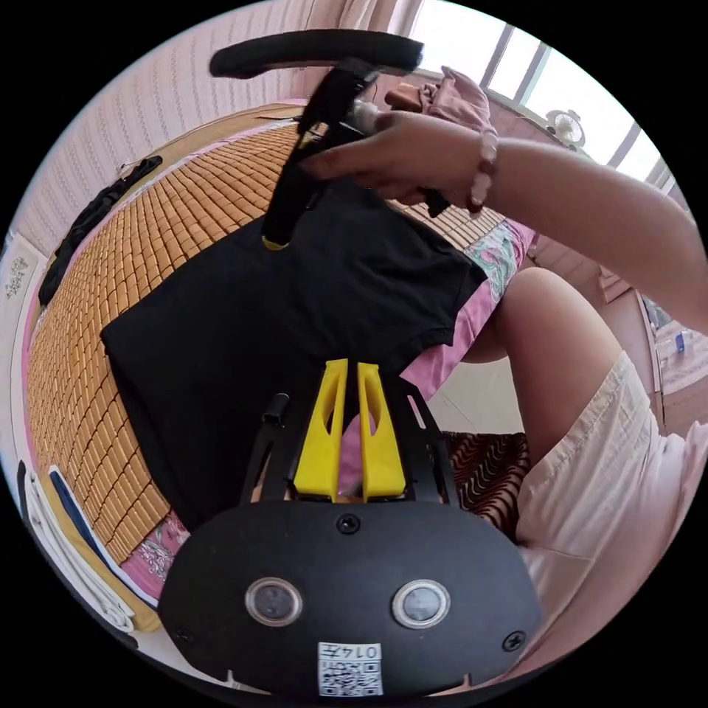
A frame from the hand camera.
**Question:** How distant is the spot at <183, 254> from the spot at <490, 467>?
[a] 14.0 inches
[b] 27.0 inches
**Answer:** [b] 27.0 inches

**Question:** What's the depth to the spot at <490, 467>?
[a] 12.3 inches
[b] 6.4 inches
**Answer:** [a] 12.3 inches

**Question:** How far into the scene is the spot at <511, 315>, counting from the camera?
[a] 3.2 inches
[b] 13.6 inches
[c] 6.6 inches
[d] 28.2 inches
**Answer:** [b] 13.6 inches

**Question:** What's the straight distance from the spot at <423, 233> over to the spot at <365, 332>?
[a] 3.8 inches
[b] 8.1 inches
[c] 1.8 inches
**Answer:** [b] 8.1 inches

**Question:** I want to know how far the spot at <283, 339> is from the camera.
[a] 5.0 inches
[b] 9.2 inches
[c] 31.3 inches
[d] 17.0 inches
**Answer:** [b] 9.2 inches

**Question:** Camera-to-spot at <183, 254> range?
[a] 10.4 inches
[b] 6.6 inches
**Answer:** [a] 10.4 inches

**Question:** How far away does the spot at <365, 332> sit from the point where this was shot?
[a] 9.8 inches
[b] 19.8 inches
**Answer:** [a] 9.8 inches

**Question:** depth of the spot at <423, 233>
[a] 7.0 inches
[b] 11.5 inches
[c] 4.3 inches
**Answer:** [b] 11.5 inches

